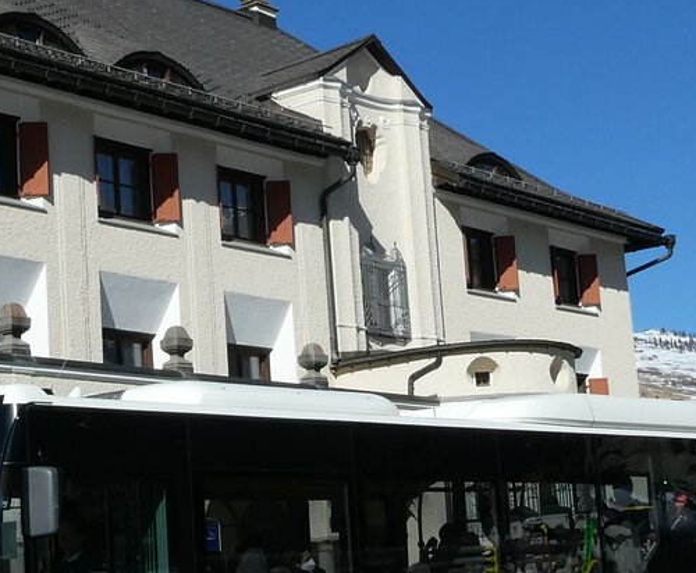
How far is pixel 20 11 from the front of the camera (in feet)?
83.3

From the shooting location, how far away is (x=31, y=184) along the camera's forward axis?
25.3 meters

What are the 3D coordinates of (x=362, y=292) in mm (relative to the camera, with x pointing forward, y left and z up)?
(30830, -258, -109)

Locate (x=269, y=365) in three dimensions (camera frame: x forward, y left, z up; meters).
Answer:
(29.14, 1.33, -1.32)

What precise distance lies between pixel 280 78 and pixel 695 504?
16.6 metres

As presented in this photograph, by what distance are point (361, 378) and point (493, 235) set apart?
6971 millimetres

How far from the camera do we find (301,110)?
30956mm

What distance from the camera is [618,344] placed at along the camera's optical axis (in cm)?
3791

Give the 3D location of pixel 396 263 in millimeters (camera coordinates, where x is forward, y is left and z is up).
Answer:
(31722, -878, 424)

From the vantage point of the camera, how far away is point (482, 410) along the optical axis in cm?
1507

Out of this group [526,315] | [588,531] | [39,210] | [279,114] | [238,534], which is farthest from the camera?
[526,315]

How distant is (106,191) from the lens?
2677 cm

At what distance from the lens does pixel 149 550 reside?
11.7 m

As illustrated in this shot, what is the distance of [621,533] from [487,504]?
1997 mm

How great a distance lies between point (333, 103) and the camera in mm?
30842

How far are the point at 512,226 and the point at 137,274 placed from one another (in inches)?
439

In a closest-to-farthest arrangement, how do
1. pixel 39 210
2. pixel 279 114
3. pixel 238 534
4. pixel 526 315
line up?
1. pixel 238 534
2. pixel 39 210
3. pixel 279 114
4. pixel 526 315

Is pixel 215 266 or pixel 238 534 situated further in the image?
pixel 215 266

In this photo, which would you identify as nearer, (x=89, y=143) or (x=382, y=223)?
(x=89, y=143)

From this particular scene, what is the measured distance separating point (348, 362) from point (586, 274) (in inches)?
389

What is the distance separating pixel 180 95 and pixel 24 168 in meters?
2.91

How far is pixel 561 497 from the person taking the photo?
1533cm

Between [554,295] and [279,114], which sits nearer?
[279,114]
